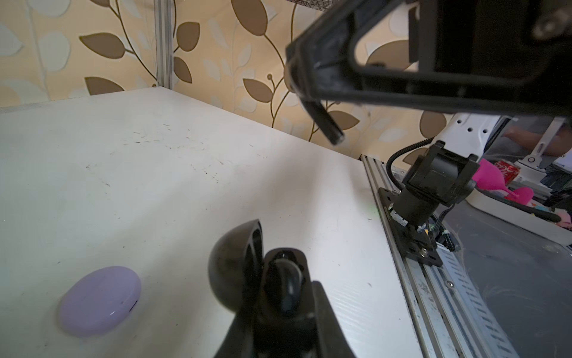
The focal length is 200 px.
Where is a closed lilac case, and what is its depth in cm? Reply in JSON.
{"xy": [99, 300], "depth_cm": 15.7}
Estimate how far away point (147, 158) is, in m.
0.344
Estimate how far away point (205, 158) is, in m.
0.394
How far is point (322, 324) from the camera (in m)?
0.063
